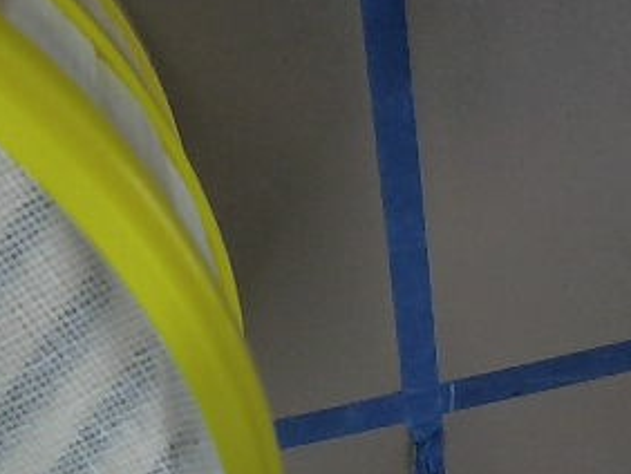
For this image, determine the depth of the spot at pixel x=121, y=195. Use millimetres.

Approximately 113 mm.

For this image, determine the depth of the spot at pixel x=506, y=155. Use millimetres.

Approximately 260 mm.

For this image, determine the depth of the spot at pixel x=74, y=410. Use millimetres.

Approximately 161 mm.

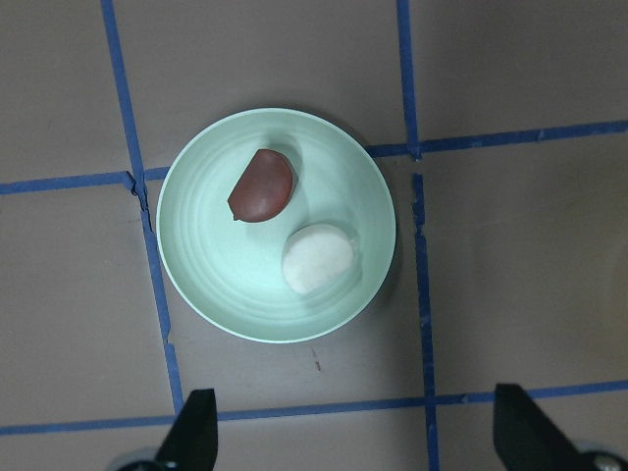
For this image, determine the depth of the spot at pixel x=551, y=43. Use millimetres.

Approximately 371 mm.

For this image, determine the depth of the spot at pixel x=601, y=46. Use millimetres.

Approximately 370 mm.

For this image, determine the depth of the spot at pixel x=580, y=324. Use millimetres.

Approximately 418 mm.

